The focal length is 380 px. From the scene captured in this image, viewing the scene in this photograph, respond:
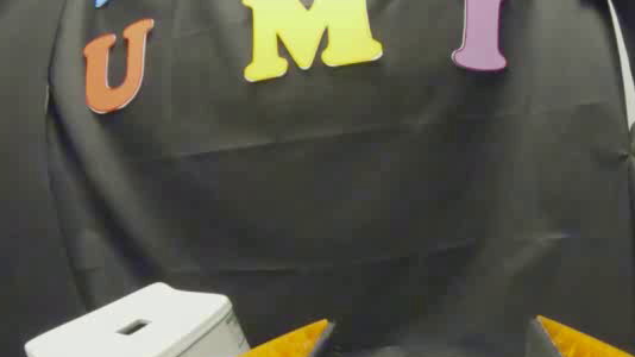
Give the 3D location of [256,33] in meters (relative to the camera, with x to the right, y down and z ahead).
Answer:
(-0.209, -0.477, 1.056)

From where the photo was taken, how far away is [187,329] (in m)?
0.529

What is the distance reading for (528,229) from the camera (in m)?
0.960

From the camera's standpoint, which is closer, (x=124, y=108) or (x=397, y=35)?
(x=397, y=35)

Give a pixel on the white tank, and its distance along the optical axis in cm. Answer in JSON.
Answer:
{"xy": [137, 338], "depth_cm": 47.4}

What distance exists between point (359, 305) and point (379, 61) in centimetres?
81.0

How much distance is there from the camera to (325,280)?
1.106 meters

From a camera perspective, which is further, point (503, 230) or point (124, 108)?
point (124, 108)

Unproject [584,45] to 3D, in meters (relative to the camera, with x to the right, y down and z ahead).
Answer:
(0.689, -0.428, 0.790)

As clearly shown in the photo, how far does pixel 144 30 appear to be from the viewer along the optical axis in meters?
1.142

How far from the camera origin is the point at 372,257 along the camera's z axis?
1.071 meters

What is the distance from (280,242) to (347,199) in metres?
0.254

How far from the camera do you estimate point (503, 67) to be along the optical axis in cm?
91.4

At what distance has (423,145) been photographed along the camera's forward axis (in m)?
1.002

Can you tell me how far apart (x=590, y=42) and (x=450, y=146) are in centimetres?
53.2

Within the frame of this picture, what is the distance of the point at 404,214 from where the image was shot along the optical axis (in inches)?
40.83

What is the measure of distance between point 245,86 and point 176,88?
25.5 cm

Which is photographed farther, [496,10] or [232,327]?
[496,10]
